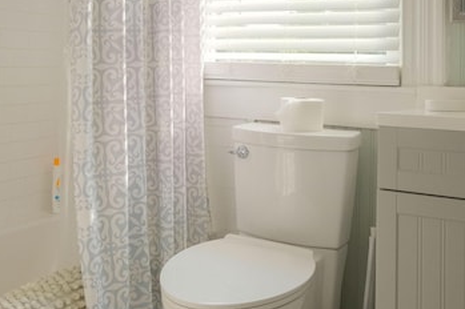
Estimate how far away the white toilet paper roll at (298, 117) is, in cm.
186.2
